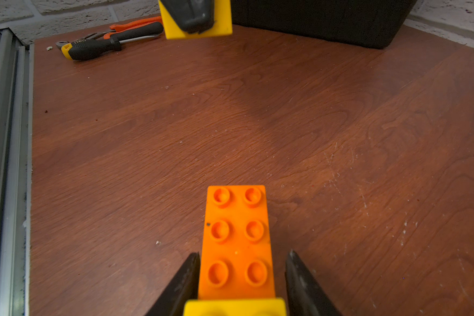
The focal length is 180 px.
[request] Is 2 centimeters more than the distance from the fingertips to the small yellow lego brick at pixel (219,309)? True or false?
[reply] False
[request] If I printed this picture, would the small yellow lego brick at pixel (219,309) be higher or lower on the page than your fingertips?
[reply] Lower
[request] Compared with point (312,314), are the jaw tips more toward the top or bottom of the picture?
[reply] Top
